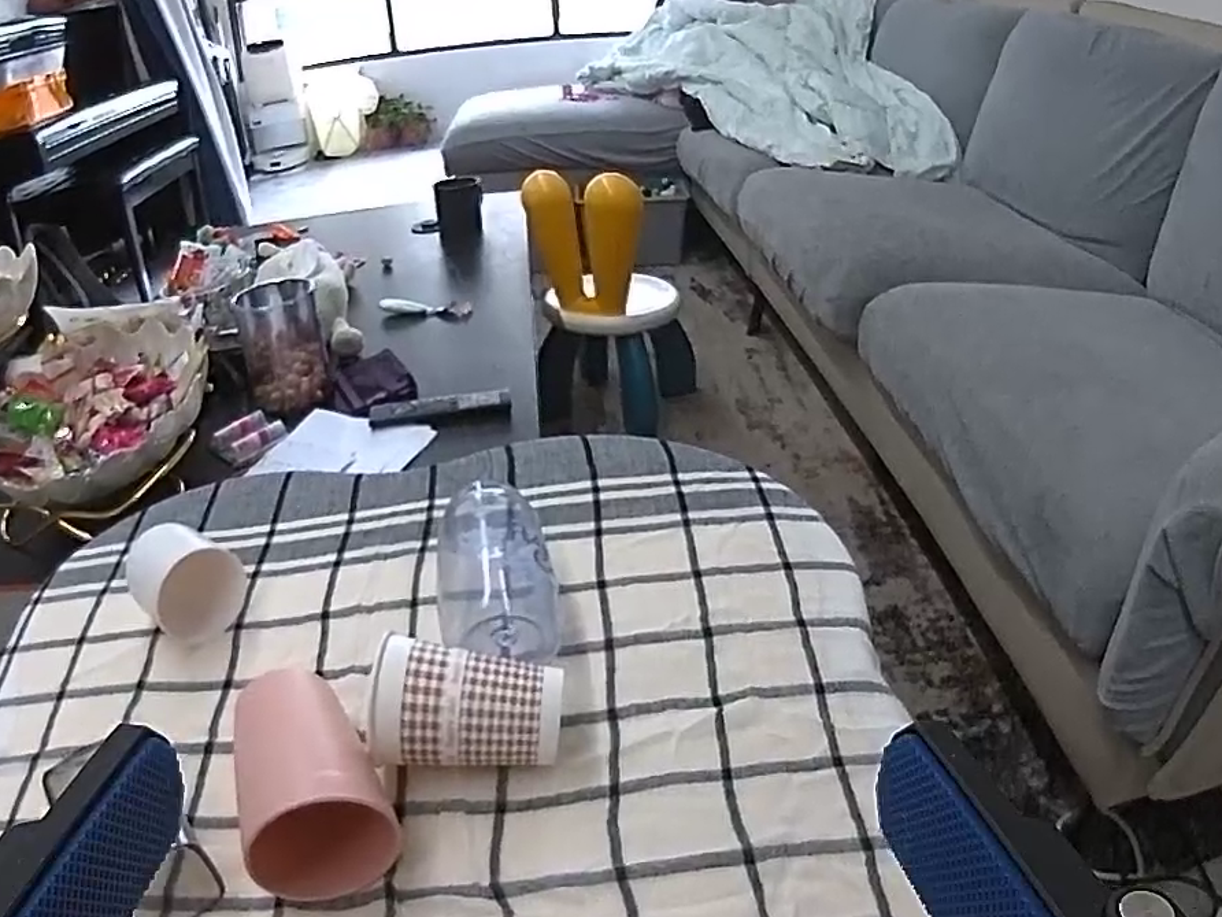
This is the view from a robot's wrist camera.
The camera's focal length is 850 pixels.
Depth of the patterned cup at pixel <444, 707> from the viewer, in cm? Just the number.
39.5

From end to end, how long is the patterned cup at pixel <444, 707>, in cm? Just the number.
9.3

Does the patterned cup at pixel <444, 707> have a width larger than 10 centimetres?
No.

Can you tell me which is farther away, the pink cup at pixel <322, 831> or the white cup at pixel <192, 590>?
white cup

Roughly how far is the pink cup at pixel <322, 831> from the white cup at pixel <192, 590> in the actual scene, in cm? Just the number.
19.6

